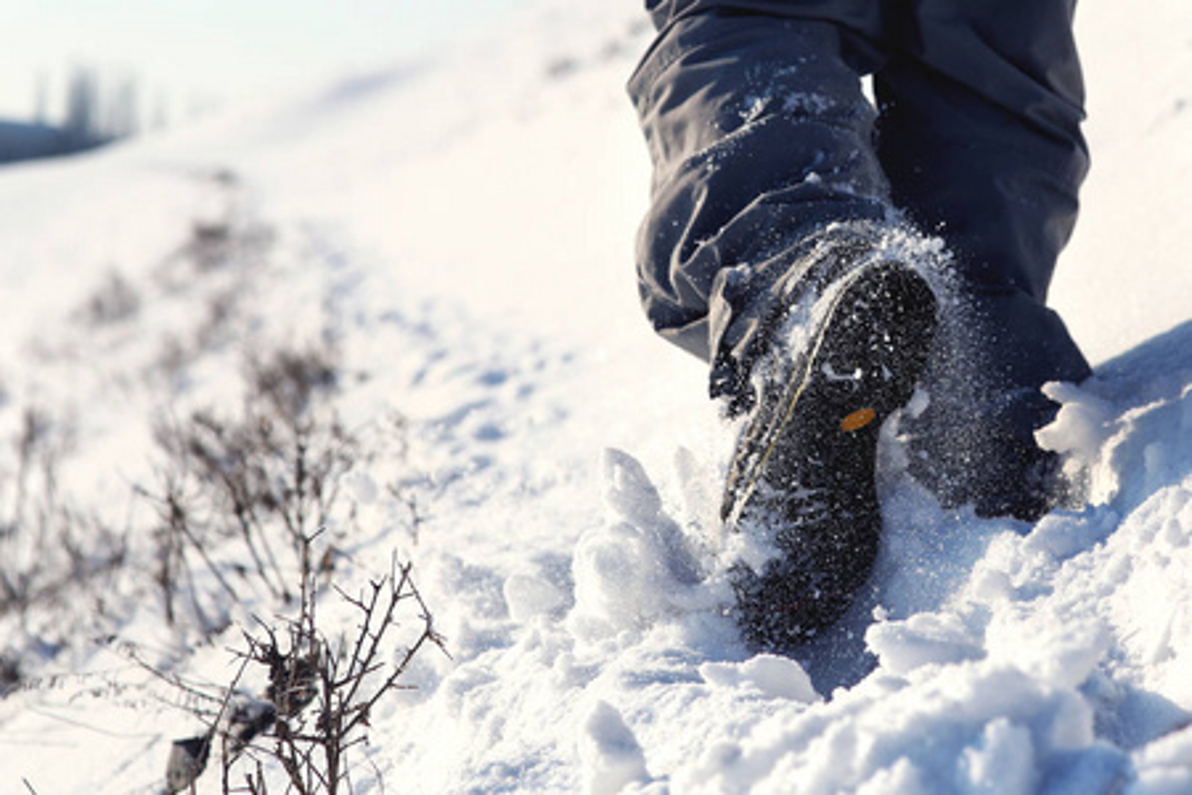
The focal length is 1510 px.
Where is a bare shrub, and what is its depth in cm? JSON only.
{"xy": [250, 486], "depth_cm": 182.5}
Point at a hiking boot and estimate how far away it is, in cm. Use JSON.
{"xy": [825, 451], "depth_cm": 103.3}
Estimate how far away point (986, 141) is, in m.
1.23
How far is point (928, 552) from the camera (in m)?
1.07
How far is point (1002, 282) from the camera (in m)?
1.20
